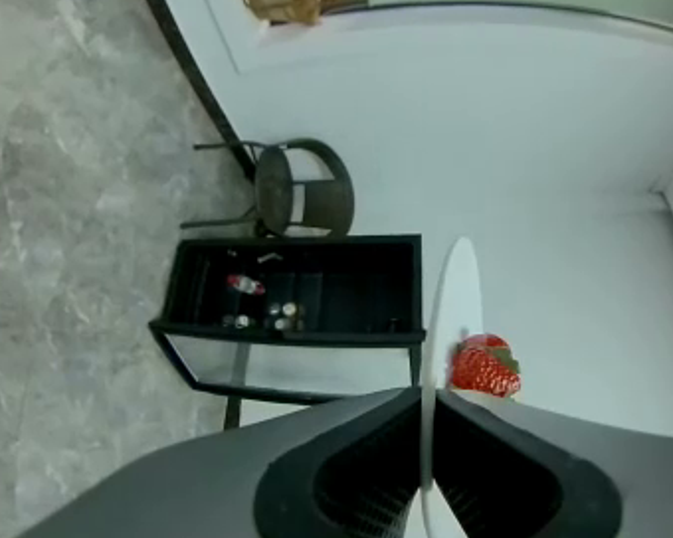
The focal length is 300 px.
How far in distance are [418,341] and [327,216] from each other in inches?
36.99

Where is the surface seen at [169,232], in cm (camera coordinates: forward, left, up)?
(131.4, 74.5, 15.0)

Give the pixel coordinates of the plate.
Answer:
(456, 295)

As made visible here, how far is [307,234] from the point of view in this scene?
1632 mm

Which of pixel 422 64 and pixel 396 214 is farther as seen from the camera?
pixel 396 214

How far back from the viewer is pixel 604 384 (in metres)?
1.048

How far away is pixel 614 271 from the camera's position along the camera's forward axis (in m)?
1.221

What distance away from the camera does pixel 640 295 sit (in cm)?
111.8

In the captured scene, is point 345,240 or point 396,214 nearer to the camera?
point 345,240

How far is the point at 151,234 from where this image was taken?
4.016 feet

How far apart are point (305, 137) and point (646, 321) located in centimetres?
213.4

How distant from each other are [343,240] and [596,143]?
1422mm

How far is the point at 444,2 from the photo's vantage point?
2.994 ft

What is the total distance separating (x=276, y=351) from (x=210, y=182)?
36.48 inches

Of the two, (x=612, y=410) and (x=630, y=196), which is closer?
(x=612, y=410)

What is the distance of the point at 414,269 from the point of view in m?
0.996

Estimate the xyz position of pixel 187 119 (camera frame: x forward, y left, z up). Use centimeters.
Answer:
(133.9, 74.5, 68.6)

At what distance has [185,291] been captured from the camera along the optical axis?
129.3 cm

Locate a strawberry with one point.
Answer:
[483,366]
